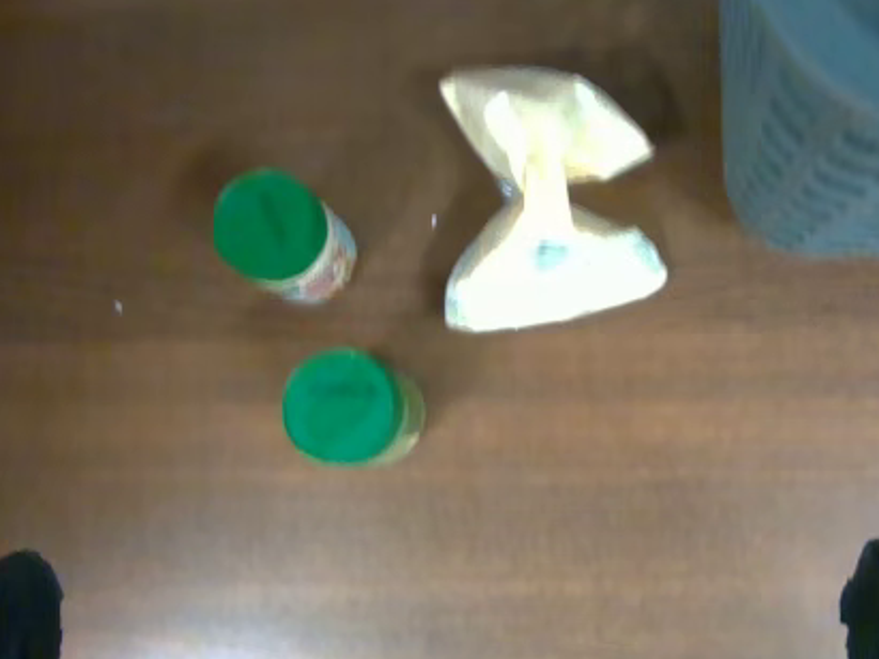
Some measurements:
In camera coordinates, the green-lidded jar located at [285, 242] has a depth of 0.413 meters.
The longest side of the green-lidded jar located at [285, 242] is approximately 0.096 meters.
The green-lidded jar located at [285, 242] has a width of 0.062 meters.
